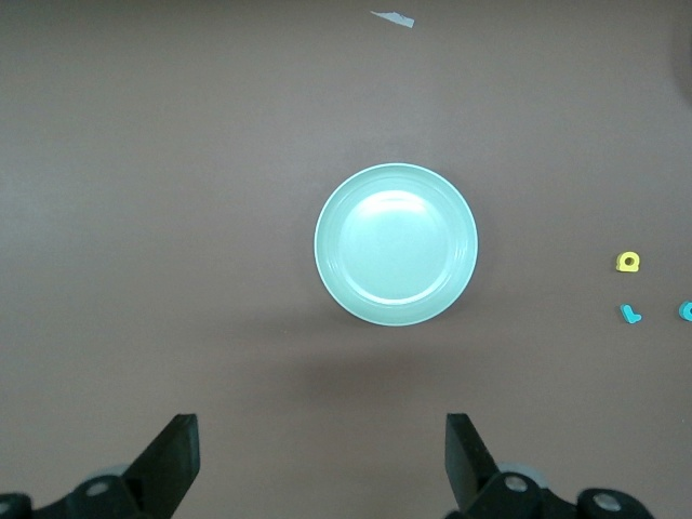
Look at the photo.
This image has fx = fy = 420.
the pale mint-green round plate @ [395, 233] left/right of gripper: Right
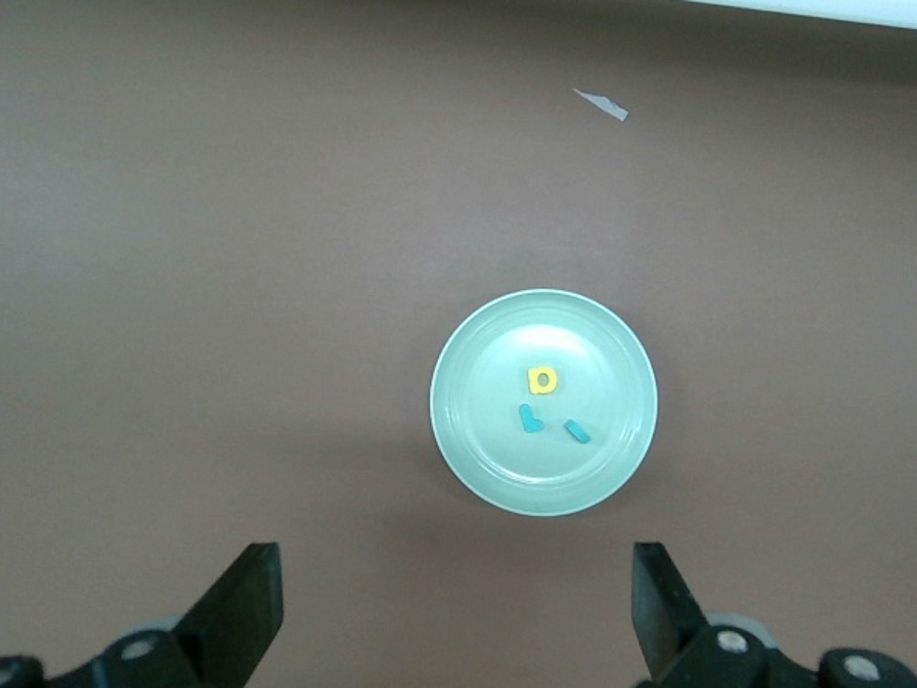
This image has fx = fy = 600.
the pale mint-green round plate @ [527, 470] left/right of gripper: Right
